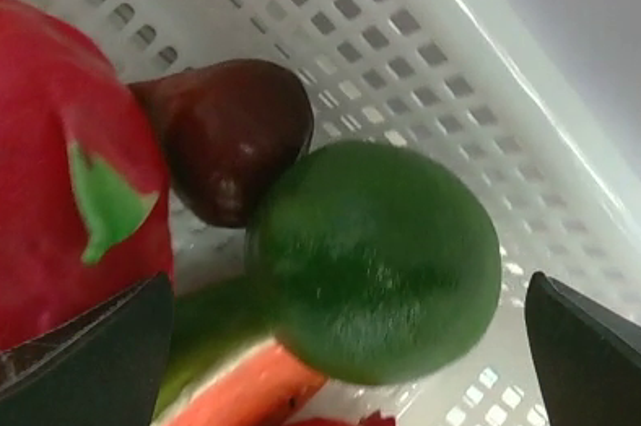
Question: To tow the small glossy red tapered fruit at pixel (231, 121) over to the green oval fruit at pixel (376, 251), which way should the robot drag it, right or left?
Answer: Right.

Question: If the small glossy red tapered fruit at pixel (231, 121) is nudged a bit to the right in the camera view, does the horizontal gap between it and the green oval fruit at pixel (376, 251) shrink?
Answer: Yes.

